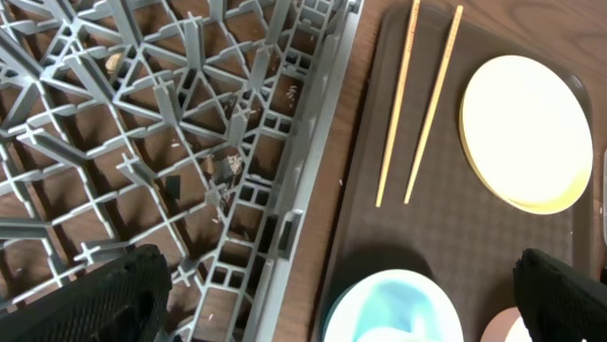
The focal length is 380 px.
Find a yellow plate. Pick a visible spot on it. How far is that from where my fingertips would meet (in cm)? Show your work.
Where the fingertips would meet: at (337, 267), depth ≈ 9.5 cm
Yellow plate: at (524, 128), depth ≈ 44.3 cm
Ahead = object depth - fingertip depth = 44.3 - 9.5 = 34.8 cm
Right of the fingertips ≈ 21.8 cm
Down from the fingertips ≈ -4.0 cm
Distance = sqrt(ahead^2 + right^2 + down^2) = sqrt(34.8^2 + 21.8^2 + (-4.0)^2) = 41.3 cm
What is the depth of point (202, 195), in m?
0.31
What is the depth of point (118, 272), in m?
0.08
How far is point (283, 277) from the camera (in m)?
0.23
